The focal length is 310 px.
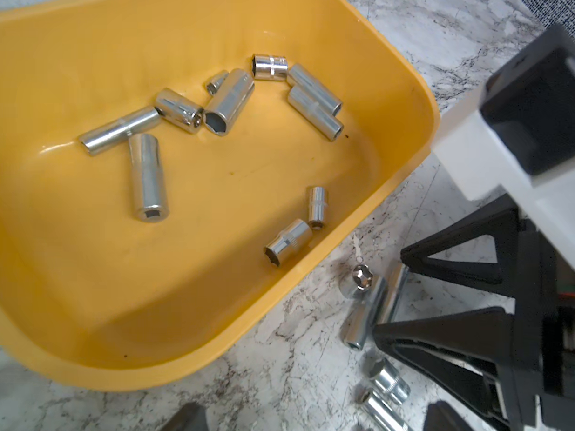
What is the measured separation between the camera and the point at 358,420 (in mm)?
161

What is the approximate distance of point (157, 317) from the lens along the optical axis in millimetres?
160

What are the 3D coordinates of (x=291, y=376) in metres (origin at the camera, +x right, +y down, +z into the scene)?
(0.003, 0.081, 0.163)

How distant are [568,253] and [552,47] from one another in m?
0.06

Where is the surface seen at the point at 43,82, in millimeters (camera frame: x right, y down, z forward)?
(-115, -58, 163)

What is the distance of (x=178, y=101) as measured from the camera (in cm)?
20.3

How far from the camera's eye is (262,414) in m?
0.15

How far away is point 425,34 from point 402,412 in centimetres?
35.8

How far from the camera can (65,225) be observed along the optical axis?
0.17 meters

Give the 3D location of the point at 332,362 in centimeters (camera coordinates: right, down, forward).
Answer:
(2.6, 7.9, 17.1)

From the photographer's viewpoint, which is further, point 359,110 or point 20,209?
point 359,110

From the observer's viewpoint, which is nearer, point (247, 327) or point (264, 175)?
point (247, 327)

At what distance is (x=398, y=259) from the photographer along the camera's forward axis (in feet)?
0.69

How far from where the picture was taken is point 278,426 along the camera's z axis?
15.2 centimetres

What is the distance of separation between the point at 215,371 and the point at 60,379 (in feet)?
0.25

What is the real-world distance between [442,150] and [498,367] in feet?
0.27

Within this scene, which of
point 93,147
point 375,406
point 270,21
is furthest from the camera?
point 270,21

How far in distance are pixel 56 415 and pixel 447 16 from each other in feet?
1.62

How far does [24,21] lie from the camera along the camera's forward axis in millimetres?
144

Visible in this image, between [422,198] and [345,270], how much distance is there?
93mm

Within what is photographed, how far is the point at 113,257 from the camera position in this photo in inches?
6.60

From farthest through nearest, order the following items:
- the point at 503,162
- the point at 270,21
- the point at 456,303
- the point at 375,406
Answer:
1. the point at 270,21
2. the point at 456,303
3. the point at 375,406
4. the point at 503,162
